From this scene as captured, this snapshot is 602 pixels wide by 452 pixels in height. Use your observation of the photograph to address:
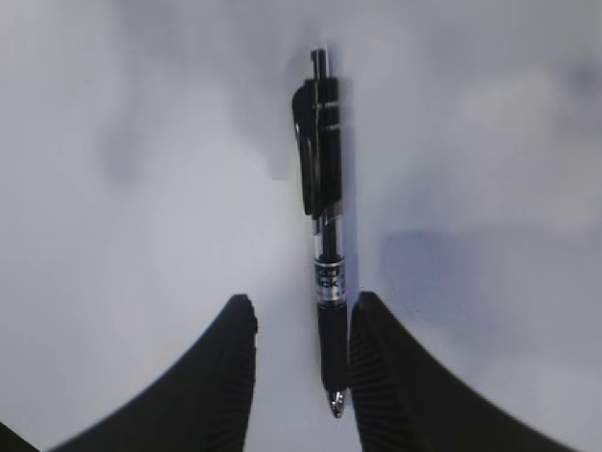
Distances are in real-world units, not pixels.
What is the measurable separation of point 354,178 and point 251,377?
8.7 cm

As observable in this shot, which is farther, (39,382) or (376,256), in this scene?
(39,382)

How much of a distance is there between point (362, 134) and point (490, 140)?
0.04 meters

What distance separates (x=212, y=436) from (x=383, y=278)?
127 mm

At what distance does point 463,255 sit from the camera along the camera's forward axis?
180 mm

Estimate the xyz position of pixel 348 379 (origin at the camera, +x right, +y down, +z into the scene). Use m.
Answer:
(0.019, 0.061, 0.190)

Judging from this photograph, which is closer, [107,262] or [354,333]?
[354,333]

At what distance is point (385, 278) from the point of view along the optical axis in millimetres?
185

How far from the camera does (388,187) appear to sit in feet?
0.57

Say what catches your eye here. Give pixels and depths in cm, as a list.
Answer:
- pen (324, 217): 16.7 cm

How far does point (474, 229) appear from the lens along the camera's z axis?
0.577ft

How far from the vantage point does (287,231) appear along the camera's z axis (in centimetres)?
18.1

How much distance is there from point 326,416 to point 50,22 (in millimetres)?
189

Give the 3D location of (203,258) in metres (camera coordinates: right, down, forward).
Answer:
(-0.039, 0.013, 0.189)

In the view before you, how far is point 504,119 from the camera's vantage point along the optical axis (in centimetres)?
16.2

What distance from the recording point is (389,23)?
0.506 feet

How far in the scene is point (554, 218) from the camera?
17.2 cm

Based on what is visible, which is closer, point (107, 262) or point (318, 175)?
point (318, 175)
